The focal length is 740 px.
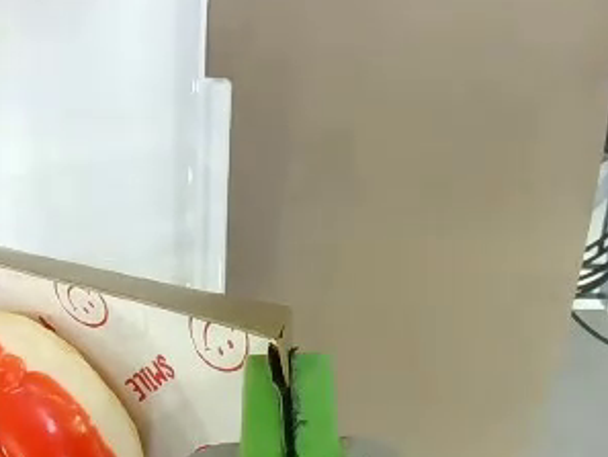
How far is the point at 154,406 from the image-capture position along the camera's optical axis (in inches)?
7.02

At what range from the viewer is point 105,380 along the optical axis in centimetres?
17.9

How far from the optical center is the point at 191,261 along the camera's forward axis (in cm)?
44.9

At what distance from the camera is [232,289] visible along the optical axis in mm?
484

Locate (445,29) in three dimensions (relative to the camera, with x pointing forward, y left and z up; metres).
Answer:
(0.432, -0.087, 0.118)

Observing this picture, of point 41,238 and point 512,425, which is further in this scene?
point 512,425

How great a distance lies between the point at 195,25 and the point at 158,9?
0.025 m

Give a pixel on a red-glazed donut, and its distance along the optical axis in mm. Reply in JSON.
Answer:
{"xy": [9, 433], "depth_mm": 163}

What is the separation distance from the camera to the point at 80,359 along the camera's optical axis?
0.176 meters

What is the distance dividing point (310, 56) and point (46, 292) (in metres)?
0.286

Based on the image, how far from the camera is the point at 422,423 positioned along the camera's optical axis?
53.4 cm

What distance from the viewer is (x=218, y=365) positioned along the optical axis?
16.9cm

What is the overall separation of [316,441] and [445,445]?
1.489 feet

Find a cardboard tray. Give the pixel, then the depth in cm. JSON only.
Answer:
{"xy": [183, 337], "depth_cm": 17.0}

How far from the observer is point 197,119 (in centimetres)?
42.0

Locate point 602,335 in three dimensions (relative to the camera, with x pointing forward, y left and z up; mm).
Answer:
(676, -290, -104)

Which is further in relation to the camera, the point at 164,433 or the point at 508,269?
the point at 508,269

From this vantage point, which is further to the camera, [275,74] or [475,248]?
[475,248]

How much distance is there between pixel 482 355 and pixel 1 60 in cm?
37.8
